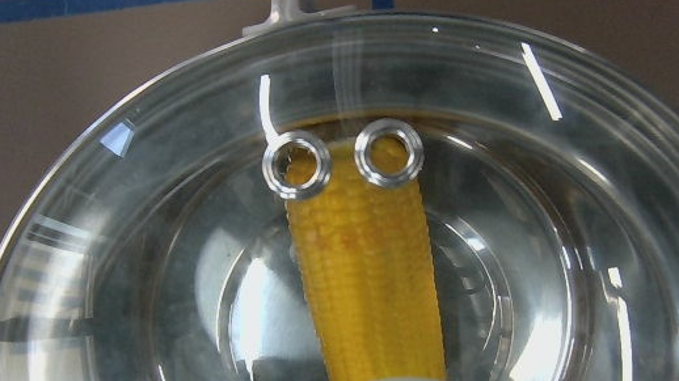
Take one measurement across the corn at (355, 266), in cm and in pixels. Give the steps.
Actual span ≈ 4.9 cm
Edge pixels: (301, 276), (431, 254)
Span in pixels = √((431 − 301)² + (276 − 254)²) = 132 px
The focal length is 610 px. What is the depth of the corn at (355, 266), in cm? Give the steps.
Depth = focal length × actual span ÷ span in pixels = 610 × 4.9 ÷ 132 = 22.6 cm
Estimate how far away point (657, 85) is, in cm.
29.2
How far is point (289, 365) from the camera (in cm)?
27.0
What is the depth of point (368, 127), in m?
0.18
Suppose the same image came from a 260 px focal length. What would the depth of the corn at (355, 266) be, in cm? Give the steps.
Depth = focal length × actual span ÷ span in pixels = 260 × 4.9 ÷ 132 = 9.7 cm
